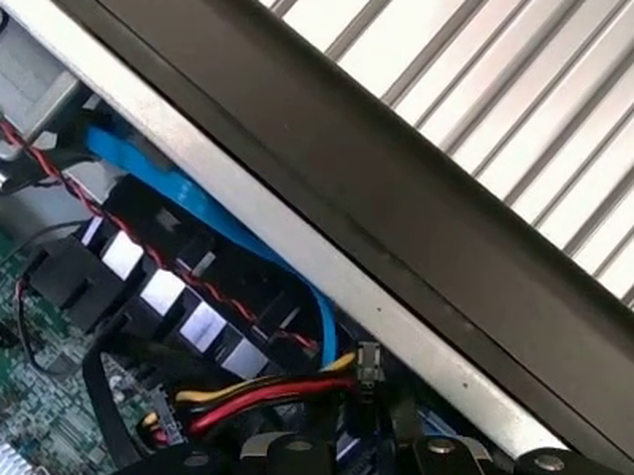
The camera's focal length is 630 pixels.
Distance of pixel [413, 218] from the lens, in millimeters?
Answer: 157mm
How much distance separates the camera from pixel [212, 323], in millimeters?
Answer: 232mm
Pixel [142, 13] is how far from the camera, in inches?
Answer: 6.4in
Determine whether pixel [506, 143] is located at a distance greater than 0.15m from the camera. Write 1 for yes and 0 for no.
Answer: 1
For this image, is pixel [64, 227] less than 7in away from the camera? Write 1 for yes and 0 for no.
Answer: 0
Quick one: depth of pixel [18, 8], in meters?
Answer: 0.167m
